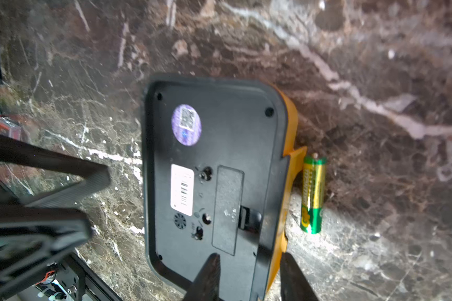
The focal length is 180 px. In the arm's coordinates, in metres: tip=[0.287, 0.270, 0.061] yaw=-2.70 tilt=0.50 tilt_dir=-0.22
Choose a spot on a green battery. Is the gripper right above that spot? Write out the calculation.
Green battery: pixel (314, 164)
Where the gripper would land: (255, 251)
Error right in the image ≈ 0.027 m
Error up in the image ≈ 0.046 m
Image right, in the arm's axes = (cos(yaw), sin(yaw)) = (cos(-2.70), sin(-2.70)) = (-0.904, -0.427)
Image up, in the arm's axes = (-sin(yaw), cos(yaw)) = (0.427, -0.904)
Move = error right * image right + error up * image up = 0.027 * (-0.904, -0.427) + 0.046 * (0.427, -0.904) = (-0.005, -0.053) m
Target = tip + move = (0.287, 0.270) + (-0.005, -0.053) = (0.282, 0.217) m
Length of the move = sqrt((-0.005)^2 + (-0.053)^2) = 0.053 m
Lined up (within 0.02 m)? 0.053 >= 0.02, so no
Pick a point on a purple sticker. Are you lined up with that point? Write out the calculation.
Purple sticker: pixel (187, 125)
Where the gripper would land: (255, 251)
Error right in the image ≈ -0.048 m
Error up in the image ≈ 0.068 m
Image right, in the arm's axes = (cos(yaw), sin(yaw)) = (cos(-2.70), sin(-2.70)) = (-0.904, -0.427)
Image up, in the arm's axes = (-sin(yaw), cos(yaw)) = (0.427, -0.904)
Move = error right * image right + error up * image up = -0.048 * (-0.904, -0.427) + 0.068 * (0.427, -0.904) = (0.072, -0.041) m
Target = tip + move = (0.287, 0.270) + (0.072, -0.041) = (0.359, 0.229) m
Length of the move = sqrt(0.072^2 + (-0.041)^2) = 0.083 m
Lined up (within 0.02 m)? 0.083 >= 0.02, so no
